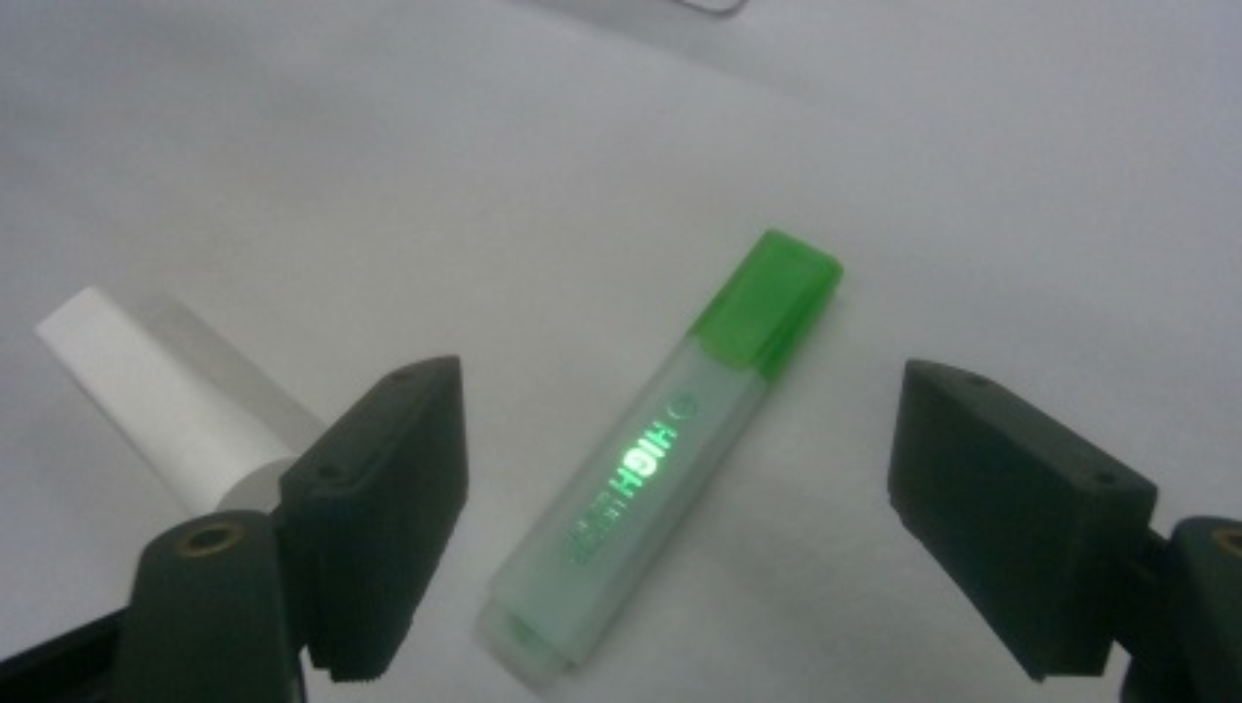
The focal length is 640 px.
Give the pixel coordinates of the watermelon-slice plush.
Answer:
I can't answer that: there isn't a watermelon-slice plush in the photo.
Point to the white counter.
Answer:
1029,177
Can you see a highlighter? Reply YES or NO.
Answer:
YES
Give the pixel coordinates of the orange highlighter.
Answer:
I can't spot any orange highlighter.
